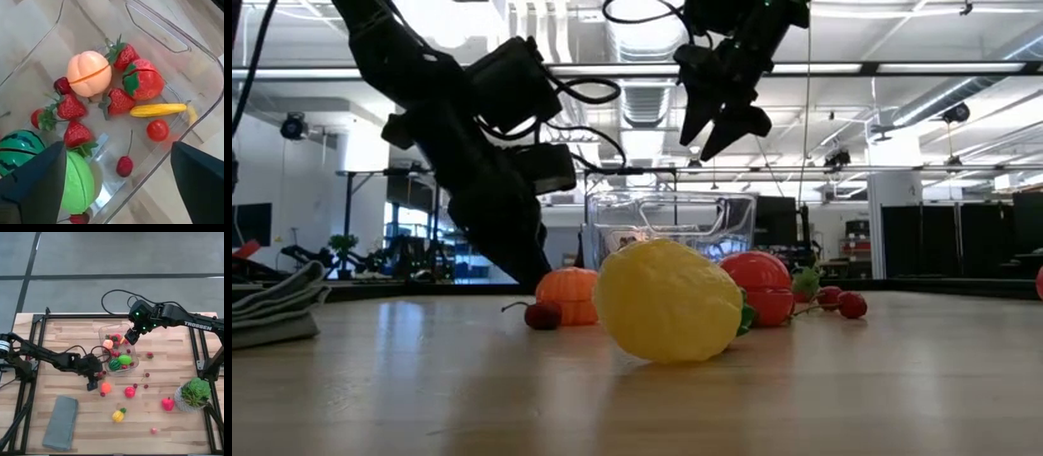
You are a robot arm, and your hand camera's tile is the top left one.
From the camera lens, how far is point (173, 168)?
0.349ft

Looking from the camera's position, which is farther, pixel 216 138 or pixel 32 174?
pixel 216 138

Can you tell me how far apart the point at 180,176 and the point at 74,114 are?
8.01 inches

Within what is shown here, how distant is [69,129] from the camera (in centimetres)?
28.2

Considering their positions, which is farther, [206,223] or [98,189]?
[98,189]

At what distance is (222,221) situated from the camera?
0.073m

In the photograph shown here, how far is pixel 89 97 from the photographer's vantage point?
12.06 inches

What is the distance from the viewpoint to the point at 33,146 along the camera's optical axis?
0.259 metres

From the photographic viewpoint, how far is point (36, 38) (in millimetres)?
341

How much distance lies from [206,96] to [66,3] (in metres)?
0.233

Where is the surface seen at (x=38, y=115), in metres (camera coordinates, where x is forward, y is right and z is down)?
(0.302, -0.093, 0.005)

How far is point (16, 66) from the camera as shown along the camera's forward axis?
13.28 inches

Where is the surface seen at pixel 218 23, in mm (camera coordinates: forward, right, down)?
(310, 135, -113)

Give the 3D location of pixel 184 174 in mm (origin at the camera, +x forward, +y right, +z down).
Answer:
(95, 28, 25)

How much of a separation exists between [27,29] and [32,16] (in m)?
0.022

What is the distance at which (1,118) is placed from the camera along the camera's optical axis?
1.068 ft

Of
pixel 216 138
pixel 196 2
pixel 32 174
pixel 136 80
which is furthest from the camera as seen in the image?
pixel 196 2

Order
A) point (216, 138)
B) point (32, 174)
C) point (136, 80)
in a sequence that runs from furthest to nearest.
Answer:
point (216, 138), point (136, 80), point (32, 174)

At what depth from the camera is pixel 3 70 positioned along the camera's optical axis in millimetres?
339

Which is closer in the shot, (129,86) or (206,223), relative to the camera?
(206,223)

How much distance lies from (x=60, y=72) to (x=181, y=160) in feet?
0.852

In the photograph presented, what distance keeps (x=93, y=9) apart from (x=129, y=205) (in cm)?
26.4

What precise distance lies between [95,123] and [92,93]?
4.4cm
